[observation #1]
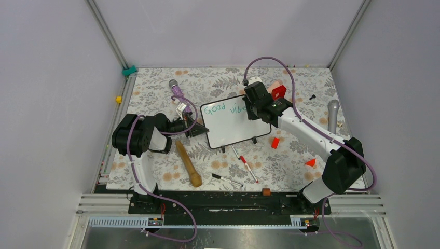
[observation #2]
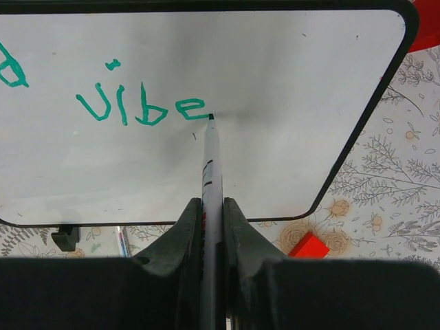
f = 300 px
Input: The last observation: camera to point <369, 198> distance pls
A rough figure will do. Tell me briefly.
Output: I'd say 32 centimeters.
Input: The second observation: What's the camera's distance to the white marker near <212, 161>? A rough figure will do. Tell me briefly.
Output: The depth is 15 centimeters.
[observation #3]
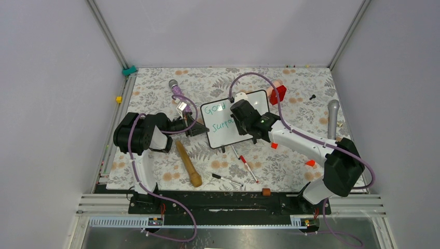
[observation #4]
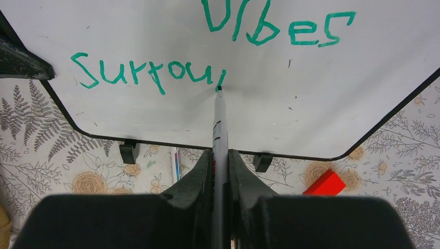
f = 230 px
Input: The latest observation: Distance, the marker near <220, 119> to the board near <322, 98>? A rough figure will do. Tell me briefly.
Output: About 9 centimeters.
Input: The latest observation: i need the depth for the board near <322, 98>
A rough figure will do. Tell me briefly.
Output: Approximately 18 centimeters.
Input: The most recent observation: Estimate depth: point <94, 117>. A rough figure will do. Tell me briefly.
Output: About 22 centimeters.
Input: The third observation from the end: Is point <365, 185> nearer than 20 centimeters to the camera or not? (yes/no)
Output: No.
